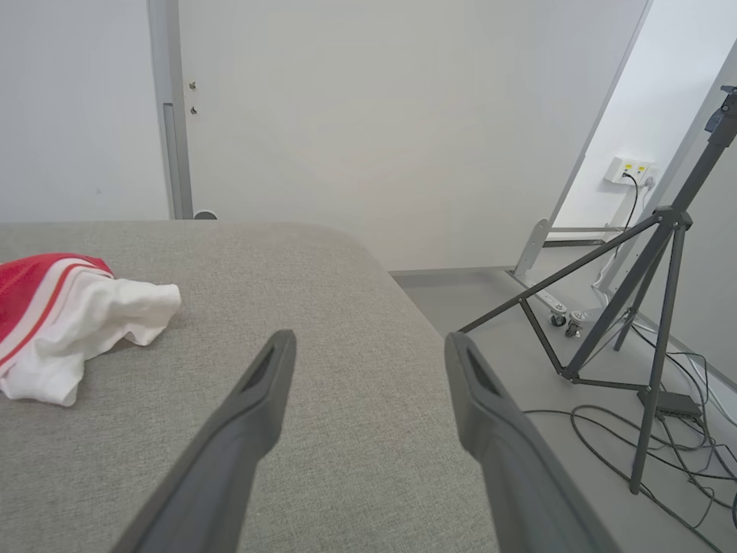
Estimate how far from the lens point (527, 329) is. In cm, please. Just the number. 111.0
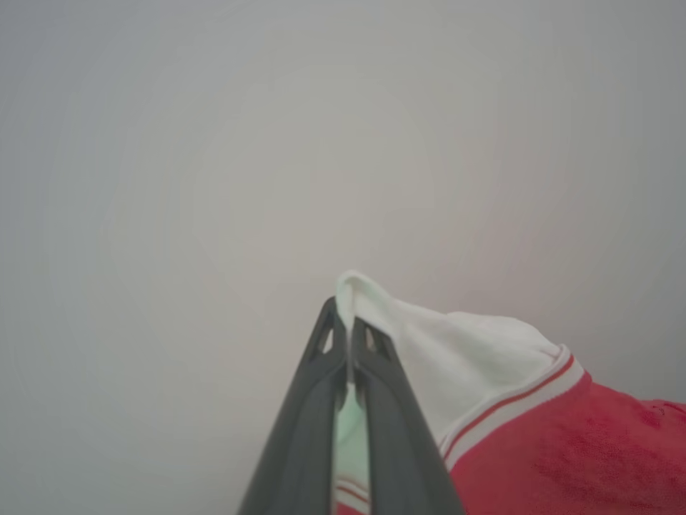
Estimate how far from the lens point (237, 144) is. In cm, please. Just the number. 22.1
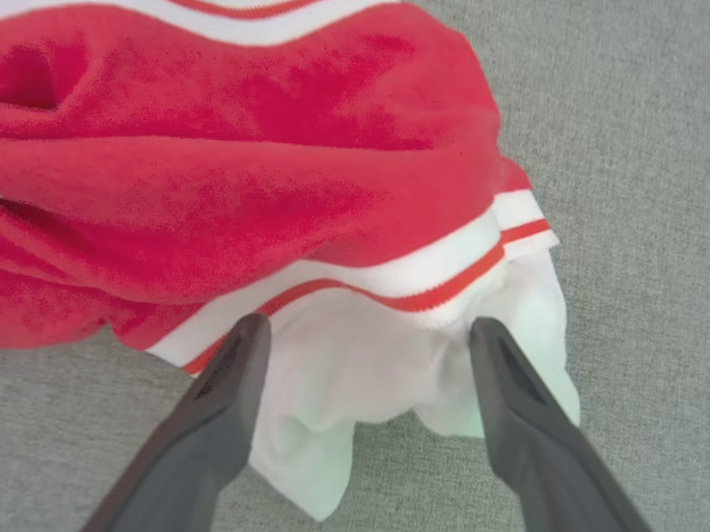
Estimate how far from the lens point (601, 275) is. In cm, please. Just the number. 17.1
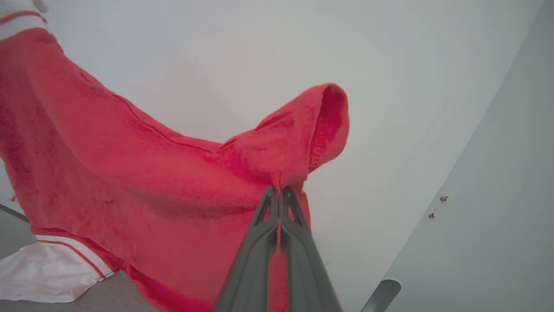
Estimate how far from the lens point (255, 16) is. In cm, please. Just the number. 28.1
